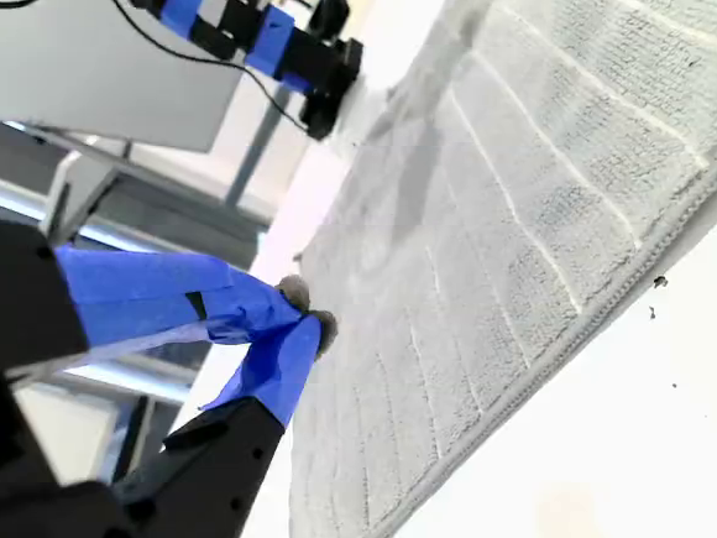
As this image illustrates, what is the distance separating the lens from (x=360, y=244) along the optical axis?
0.38 m

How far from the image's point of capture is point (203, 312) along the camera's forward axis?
3.88 inches

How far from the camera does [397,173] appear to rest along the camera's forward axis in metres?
0.37

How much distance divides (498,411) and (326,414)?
0.492 feet

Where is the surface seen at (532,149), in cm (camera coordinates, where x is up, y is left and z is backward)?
(4.9, -7.1, -22.9)

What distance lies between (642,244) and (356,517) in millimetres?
167

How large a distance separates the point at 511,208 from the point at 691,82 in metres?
0.08

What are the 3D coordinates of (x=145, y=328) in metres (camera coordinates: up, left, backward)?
(-0.009, 0.032, -0.085)

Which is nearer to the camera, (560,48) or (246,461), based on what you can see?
(246,461)

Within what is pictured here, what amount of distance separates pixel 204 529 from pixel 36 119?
1122 mm

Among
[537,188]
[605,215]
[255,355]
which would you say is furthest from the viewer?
[537,188]

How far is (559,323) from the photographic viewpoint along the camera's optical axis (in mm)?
179

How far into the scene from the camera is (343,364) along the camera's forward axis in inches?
12.78

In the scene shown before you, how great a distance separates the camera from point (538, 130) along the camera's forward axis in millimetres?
230

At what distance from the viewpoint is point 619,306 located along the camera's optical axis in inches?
6.43

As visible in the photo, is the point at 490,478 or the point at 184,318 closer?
the point at 184,318

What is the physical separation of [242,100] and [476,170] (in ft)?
3.80

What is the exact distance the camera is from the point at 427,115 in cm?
35.8

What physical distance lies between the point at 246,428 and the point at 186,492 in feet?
0.06

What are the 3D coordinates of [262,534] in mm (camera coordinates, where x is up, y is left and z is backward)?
(-162, 58, -343)

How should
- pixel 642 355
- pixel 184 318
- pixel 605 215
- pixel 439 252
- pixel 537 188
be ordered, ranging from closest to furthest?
pixel 184 318 < pixel 642 355 < pixel 605 215 < pixel 537 188 < pixel 439 252

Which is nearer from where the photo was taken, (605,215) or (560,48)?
(605,215)

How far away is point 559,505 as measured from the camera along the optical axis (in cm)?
15.8
